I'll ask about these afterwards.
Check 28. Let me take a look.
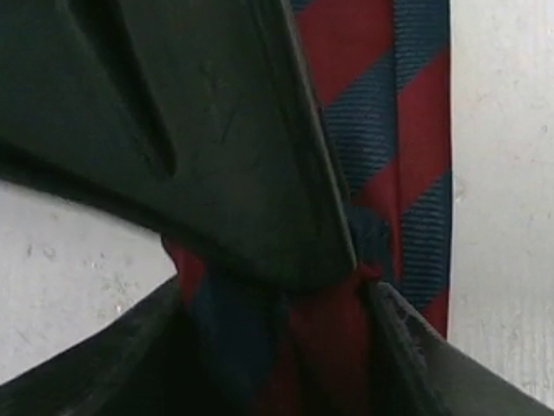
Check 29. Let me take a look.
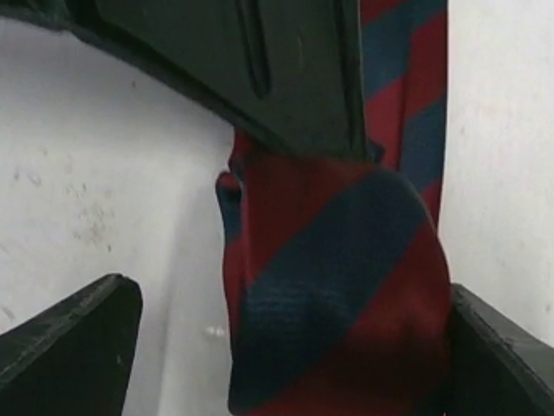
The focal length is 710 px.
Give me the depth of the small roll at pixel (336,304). Roughly 5.1 inches
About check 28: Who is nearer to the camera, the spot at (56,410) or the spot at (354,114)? The spot at (56,410)
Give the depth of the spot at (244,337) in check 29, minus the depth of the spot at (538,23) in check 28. -1.5 inches
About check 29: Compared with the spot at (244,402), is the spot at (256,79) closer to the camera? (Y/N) N
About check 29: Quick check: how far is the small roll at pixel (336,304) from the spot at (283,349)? Roughly 0.5 inches
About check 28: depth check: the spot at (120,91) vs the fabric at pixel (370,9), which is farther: The fabric at pixel (370,9)
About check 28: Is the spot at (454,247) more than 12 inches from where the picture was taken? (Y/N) N
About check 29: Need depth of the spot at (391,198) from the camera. Roughly 5.7 inches
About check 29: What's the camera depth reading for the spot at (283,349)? Roughly 5.2 inches
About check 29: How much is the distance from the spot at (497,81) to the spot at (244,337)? Roughly 5.0 inches
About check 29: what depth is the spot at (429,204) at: Roughly 7.7 inches
